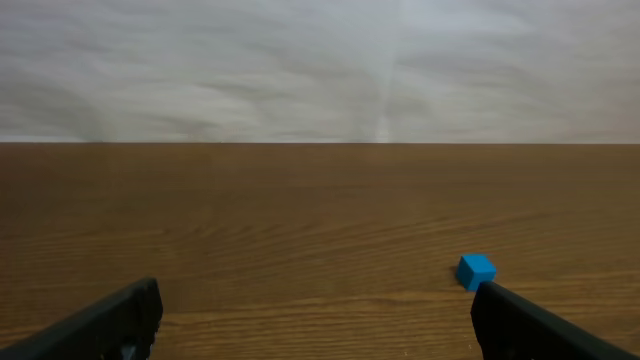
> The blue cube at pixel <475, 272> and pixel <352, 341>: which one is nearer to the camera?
pixel <352, 341>
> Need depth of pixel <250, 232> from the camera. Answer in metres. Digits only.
0.400
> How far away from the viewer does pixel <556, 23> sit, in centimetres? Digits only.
60.8
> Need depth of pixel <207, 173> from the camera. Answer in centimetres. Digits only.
52.0
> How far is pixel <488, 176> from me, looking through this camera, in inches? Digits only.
22.9
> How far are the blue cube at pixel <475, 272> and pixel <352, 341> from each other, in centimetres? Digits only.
14.8
